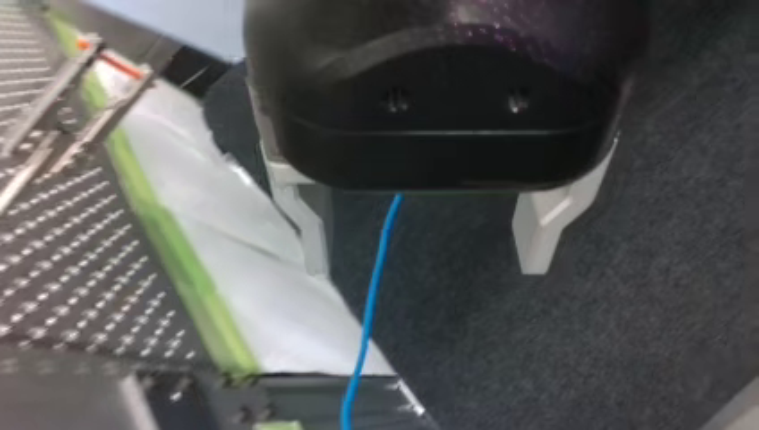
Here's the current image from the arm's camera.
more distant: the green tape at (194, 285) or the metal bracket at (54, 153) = The green tape
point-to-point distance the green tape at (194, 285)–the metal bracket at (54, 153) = 25 centimeters
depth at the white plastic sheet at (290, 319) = 58 centimeters
